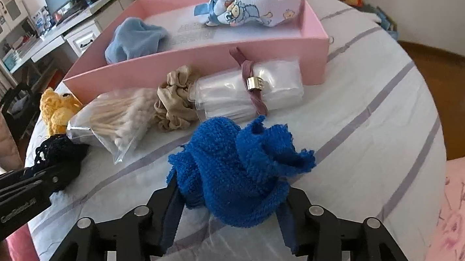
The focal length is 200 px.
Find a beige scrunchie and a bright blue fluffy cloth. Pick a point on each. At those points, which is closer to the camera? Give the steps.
Beige scrunchie: pixel (176, 112), depth ≈ 15.5 cm
Bright blue fluffy cloth: pixel (234, 171), depth ≈ 8.7 cm
Comparison: 8.7 < 15.5
Closer: bright blue fluffy cloth
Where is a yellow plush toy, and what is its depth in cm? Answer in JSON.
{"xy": [58, 109], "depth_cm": 17.2}
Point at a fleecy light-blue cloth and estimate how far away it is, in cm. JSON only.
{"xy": [136, 38], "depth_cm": 23.0}
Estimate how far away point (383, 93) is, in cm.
14.7
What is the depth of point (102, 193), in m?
0.145
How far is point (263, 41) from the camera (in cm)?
14.3
